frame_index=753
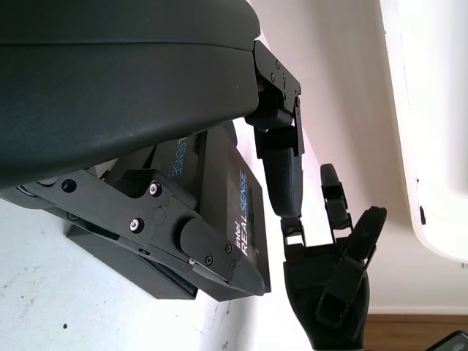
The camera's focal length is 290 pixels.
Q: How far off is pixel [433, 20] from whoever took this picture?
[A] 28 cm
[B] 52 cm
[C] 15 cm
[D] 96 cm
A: [B] 52 cm
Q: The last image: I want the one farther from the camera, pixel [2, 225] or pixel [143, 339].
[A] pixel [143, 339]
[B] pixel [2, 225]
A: [A] pixel [143, 339]
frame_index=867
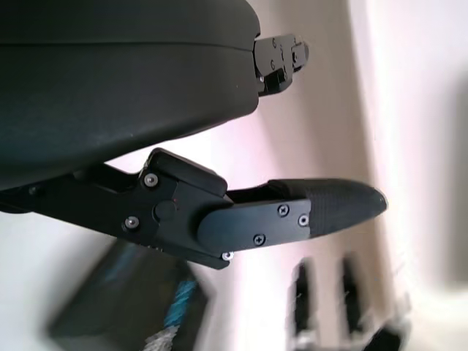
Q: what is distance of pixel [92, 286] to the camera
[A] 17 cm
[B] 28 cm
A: [A] 17 cm
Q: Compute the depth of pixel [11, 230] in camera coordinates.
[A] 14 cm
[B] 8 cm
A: [A] 14 cm
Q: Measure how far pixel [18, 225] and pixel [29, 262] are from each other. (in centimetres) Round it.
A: 2 cm
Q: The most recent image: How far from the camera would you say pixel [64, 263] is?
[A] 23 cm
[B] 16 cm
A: [B] 16 cm
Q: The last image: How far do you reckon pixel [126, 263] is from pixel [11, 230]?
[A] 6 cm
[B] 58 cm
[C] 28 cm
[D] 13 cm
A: [A] 6 cm
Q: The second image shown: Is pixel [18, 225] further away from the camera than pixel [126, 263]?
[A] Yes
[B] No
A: [B] No
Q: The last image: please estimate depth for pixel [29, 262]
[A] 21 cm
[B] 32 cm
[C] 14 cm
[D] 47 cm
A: [C] 14 cm
